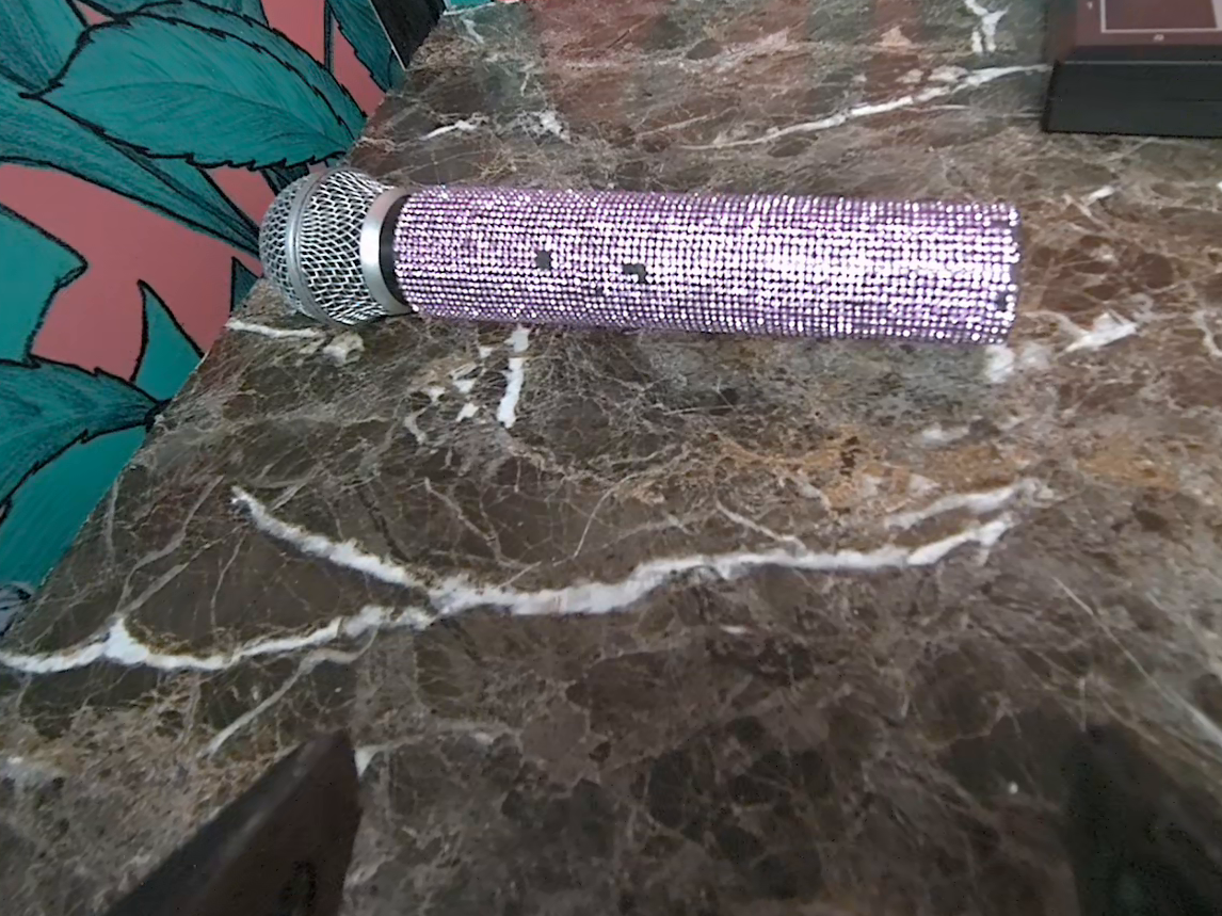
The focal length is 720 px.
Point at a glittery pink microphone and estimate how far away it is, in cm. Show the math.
Pixel: (622, 260)
Opposite edges: (260, 240), (1014, 282)
Size in pixels = √((1014 - 260)² + (282 - 240)²) = 755 px
True size ≈ 22.6 cm
Depth = focal length × true size / size in pixels = 720 × 22.6 / 755 = 21.6 cm
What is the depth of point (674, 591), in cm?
18.1
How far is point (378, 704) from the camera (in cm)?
17.8
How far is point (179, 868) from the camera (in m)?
0.070
